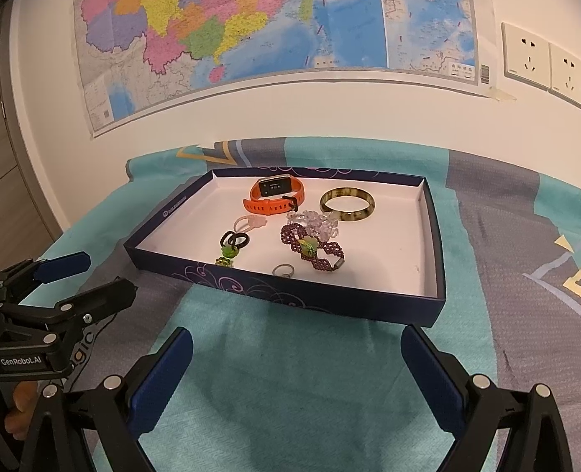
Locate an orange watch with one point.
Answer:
[275, 196]

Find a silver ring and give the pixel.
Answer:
(284,270)

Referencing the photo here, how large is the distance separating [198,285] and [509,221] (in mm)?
357

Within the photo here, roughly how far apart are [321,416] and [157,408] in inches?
3.77

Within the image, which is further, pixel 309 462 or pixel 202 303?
pixel 202 303

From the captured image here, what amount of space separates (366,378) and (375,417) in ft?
0.087

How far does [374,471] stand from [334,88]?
1.395 feet

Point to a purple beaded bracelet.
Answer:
[313, 249]

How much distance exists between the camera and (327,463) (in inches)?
3.76

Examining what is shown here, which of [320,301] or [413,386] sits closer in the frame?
[413,386]

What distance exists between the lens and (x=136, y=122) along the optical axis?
490 mm

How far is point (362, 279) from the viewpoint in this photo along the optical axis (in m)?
0.200

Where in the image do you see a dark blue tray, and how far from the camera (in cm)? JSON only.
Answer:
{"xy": [430, 227], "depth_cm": 21.7}

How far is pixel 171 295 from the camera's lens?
0.214 metres

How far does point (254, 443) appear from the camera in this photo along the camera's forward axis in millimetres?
109

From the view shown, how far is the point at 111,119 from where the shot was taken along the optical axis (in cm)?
50.9

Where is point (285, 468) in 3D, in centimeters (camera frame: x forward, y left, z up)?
(9.6, 0.4, -12.4)

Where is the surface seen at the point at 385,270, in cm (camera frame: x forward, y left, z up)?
(20.4, -8.0, -2.9)

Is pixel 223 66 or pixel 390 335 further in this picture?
pixel 223 66

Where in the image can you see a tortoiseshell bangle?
(347, 204)

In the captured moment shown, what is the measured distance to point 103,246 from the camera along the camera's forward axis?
0.303 meters

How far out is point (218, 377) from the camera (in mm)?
147
